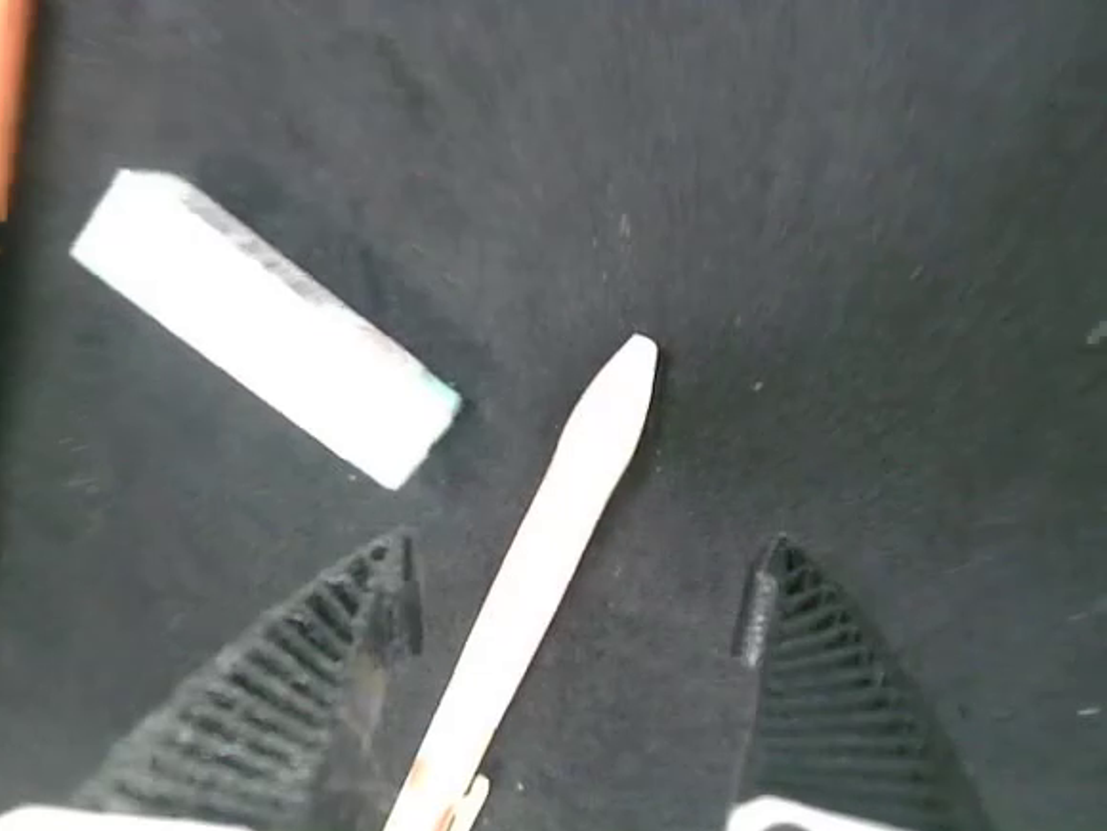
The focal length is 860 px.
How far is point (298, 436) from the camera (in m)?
0.157
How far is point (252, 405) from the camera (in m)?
0.156
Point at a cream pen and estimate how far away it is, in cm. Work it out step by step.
Pixel: (531, 545)
Edges: (475, 617), (538, 645)
Size in the image = sqrt((538 - 475)^2 + (645 - 617)^2) = 69 px
True size ≈ 1.3 cm
Distance = focal length * true size / size in the image = 860 * 1.3 / 69 = 16.2 cm
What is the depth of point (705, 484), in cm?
15.1
